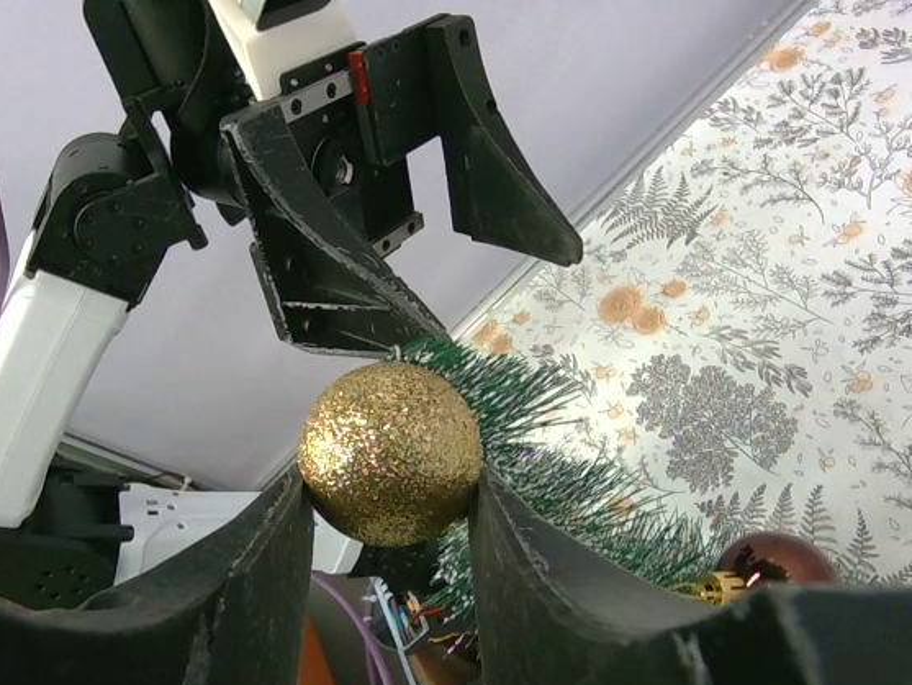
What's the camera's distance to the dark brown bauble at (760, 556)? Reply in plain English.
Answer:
208 millimetres.
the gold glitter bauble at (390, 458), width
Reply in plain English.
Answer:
About 35 millimetres across.
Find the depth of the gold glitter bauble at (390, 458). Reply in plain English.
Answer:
The depth is 118 millimetres.
